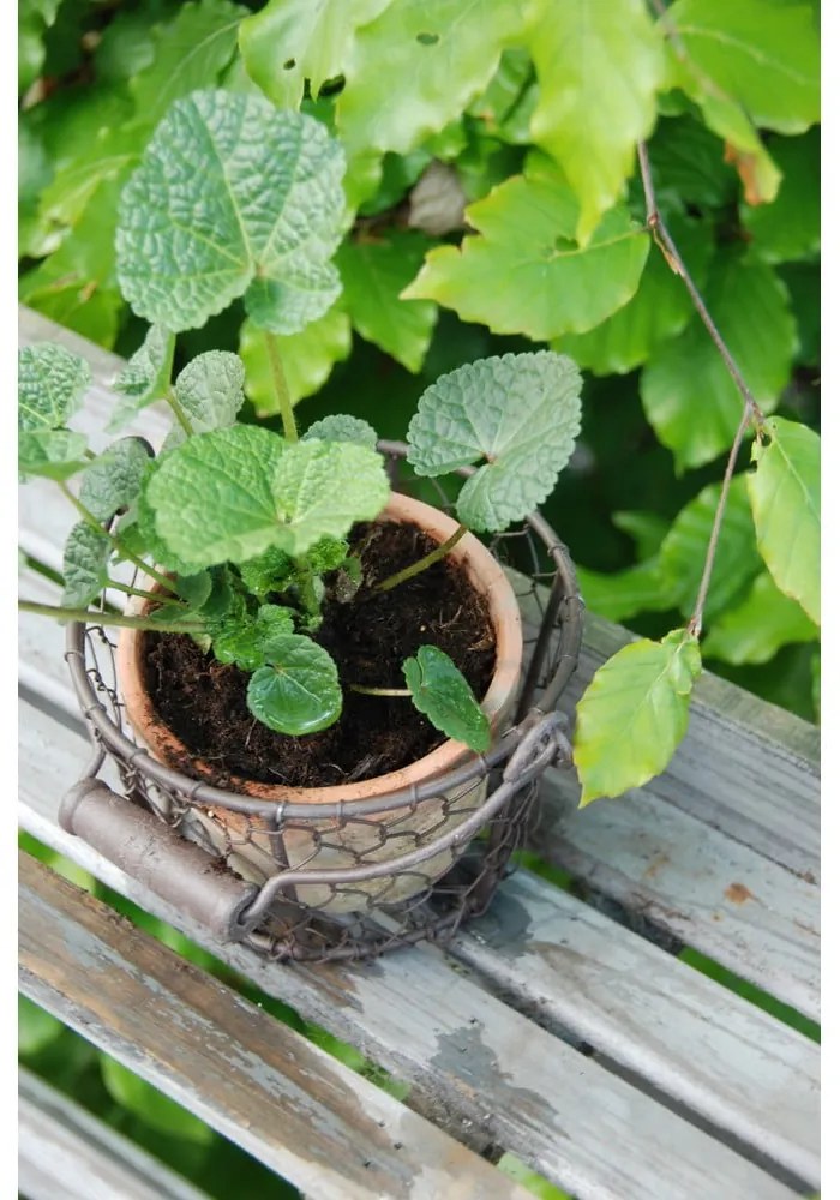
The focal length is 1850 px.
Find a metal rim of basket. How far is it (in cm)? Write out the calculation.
Location: (389, 801)
Edges: (133, 768), (580, 646)
Size in pixels = √((580 − 133)² + (768 − 646)²) = 463 px
Real size ≈ 15.9 cm
Distance from the camera = focal length × real size / size in pixels = 1850 × 15.9 / 463 = 63.5 cm
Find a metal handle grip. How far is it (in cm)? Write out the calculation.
Location: (157, 858)
Edges: (66, 793), (241, 925)
Size in pixels = √((241 − 66)² + (925 − 793)²) = 219 px
Real size ≈ 7.4 cm
Distance from the camera = focal length × real size / size in pixels = 1850 × 7.4 / 219 = 62.5 cm
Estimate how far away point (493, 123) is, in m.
0.826
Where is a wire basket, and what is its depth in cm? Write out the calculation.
Location: (337, 841)
Edges: (132, 874), (561, 715)
Size in pixels = √((561 − 132)² + (874 − 715)²) = 458 px
Real size ≈ 16.0 cm
Distance from the camera = focal length × real size / size in pixels = 1850 × 16.0 / 458 = 64.6 cm
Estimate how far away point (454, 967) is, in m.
0.710
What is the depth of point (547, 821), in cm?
76.0
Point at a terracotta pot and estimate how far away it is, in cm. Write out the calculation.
Location: (351, 832)
Edges: (232, 868), (516, 616)
Size in pixels = √((516 − 232)² + (868 − 616)²) = 380 px
Real size ≈ 13.3 cm
Distance from the camera = focal length × real size / size in pixels = 1850 × 13.3 / 380 = 64.8 cm
